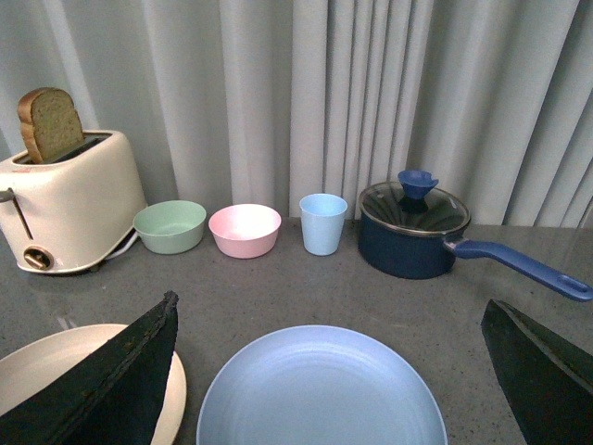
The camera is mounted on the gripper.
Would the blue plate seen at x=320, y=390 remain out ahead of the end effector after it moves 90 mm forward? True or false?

true

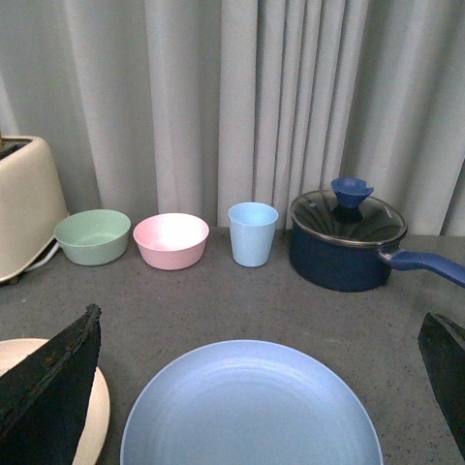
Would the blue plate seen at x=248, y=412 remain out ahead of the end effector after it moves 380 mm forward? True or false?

false

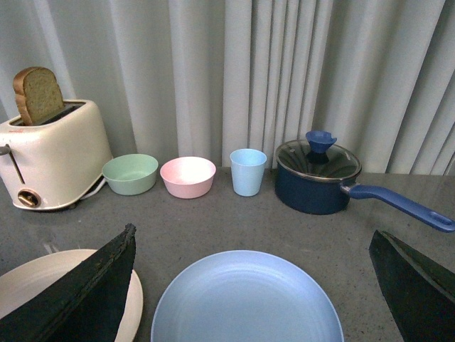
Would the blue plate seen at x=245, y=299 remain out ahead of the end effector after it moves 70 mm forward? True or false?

true

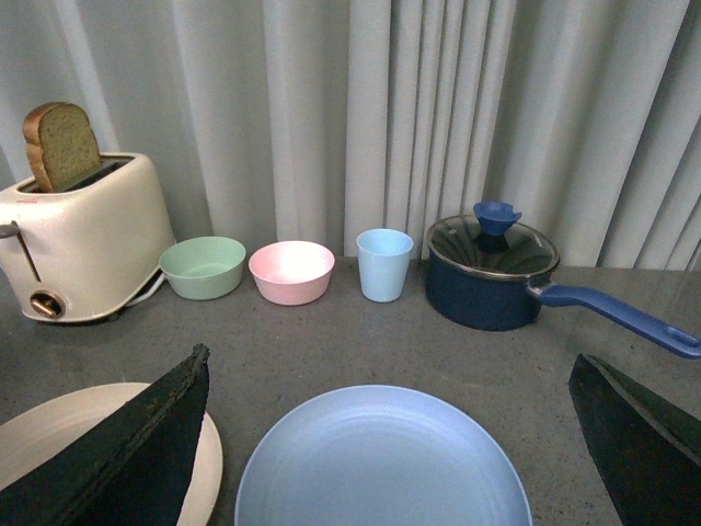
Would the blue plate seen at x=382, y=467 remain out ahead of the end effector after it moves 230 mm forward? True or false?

false

